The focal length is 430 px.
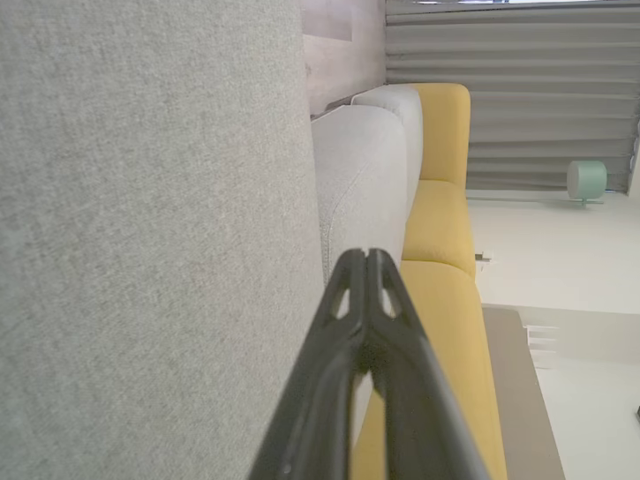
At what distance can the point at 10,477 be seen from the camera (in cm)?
12.4

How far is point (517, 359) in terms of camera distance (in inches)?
63.61

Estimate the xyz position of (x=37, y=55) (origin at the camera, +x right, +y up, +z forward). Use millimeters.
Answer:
(-78, 51, 122)

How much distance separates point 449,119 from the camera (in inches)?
104.00

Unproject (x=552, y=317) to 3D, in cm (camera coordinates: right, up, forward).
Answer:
(107.7, -36.1, 190.7)

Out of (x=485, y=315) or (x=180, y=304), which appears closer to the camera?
(x=180, y=304)

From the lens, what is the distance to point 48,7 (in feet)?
0.408

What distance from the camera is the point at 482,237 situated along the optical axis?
267.5cm

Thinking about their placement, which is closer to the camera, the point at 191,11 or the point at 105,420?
the point at 105,420

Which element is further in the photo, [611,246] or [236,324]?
[611,246]

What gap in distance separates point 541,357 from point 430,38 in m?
2.536

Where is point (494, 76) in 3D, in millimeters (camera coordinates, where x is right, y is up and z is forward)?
(1383, 1302, 3249)

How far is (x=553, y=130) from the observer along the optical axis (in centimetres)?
328.4

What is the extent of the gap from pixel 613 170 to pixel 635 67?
808 mm

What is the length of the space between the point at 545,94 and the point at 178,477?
373.9cm

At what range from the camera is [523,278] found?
2177mm

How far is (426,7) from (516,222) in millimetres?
1798

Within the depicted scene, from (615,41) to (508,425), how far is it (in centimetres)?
308.3

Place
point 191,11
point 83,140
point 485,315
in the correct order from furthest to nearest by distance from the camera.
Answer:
point 485,315
point 191,11
point 83,140

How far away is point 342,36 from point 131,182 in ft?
6.767

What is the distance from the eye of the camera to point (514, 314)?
190.1 cm

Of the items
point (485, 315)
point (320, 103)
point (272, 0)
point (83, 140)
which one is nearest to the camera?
point (83, 140)

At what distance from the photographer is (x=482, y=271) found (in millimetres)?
2281
